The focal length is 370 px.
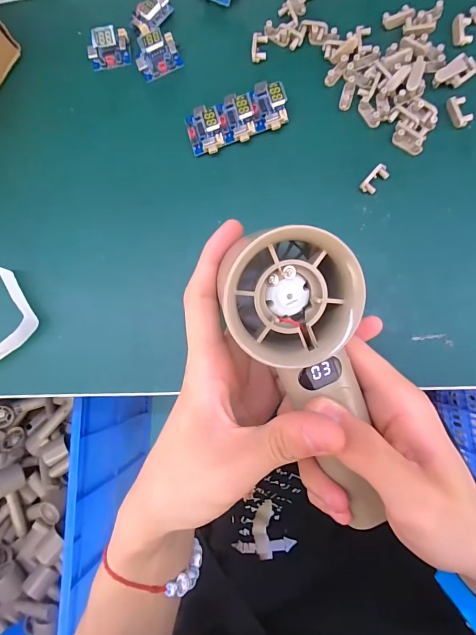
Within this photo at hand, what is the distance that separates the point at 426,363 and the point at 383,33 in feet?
0.69

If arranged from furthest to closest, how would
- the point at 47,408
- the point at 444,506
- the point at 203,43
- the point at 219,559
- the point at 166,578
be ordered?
the point at 47,408, the point at 219,559, the point at 203,43, the point at 166,578, the point at 444,506

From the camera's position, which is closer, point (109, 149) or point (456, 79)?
point (456, 79)

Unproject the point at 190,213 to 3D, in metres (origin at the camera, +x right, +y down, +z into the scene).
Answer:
(-0.033, -0.073, 0.259)

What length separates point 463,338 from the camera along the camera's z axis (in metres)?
0.22

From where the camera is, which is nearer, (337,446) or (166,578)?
(337,446)

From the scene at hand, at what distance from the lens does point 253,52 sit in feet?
0.81

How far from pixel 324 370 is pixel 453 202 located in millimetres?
143

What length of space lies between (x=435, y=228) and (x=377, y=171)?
51mm

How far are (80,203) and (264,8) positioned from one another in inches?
7.29

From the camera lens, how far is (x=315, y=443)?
15.5cm

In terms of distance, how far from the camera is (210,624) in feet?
1.09

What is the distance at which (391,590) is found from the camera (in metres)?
0.30

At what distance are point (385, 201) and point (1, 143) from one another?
276 millimetres

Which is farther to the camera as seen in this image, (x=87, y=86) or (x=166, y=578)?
(x=87, y=86)

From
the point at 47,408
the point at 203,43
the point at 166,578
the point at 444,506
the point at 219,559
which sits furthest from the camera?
the point at 47,408

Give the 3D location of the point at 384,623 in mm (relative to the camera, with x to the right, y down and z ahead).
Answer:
(114, 237, 288)

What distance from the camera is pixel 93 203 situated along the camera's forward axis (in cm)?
27.3

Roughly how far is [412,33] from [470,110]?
0.203 ft

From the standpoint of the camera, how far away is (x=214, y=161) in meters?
0.25

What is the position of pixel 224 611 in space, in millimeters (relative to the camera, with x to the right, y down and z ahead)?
(-12, 255, 322)

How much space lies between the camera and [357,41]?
23.3 cm

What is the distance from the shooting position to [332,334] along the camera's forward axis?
16.0 centimetres
